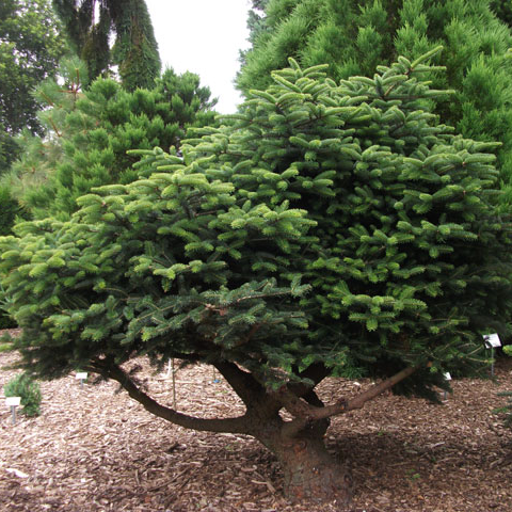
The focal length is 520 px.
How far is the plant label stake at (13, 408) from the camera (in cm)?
425.0
